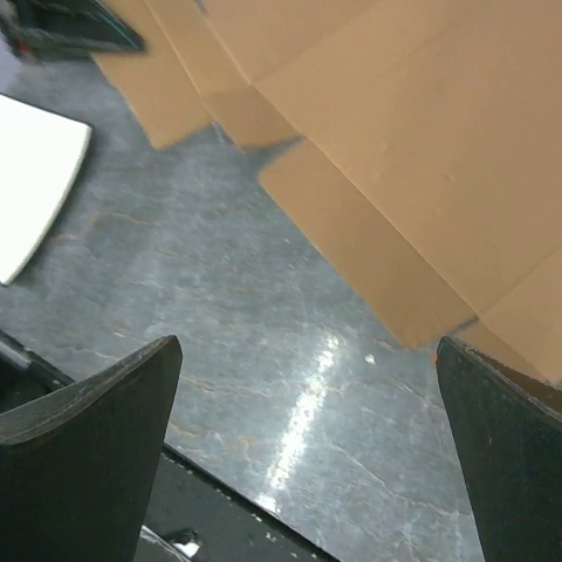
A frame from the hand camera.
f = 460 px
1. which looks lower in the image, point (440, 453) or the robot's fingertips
In the image, point (440, 453) appears lower than the robot's fingertips.
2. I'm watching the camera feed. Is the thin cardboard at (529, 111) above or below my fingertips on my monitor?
The thin cardboard at (529, 111) appears above the fingertips in the photo.
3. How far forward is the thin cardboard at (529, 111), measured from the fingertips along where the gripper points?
About 255 mm along the axis.
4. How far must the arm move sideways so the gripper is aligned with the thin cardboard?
My estimate is 176 mm right.
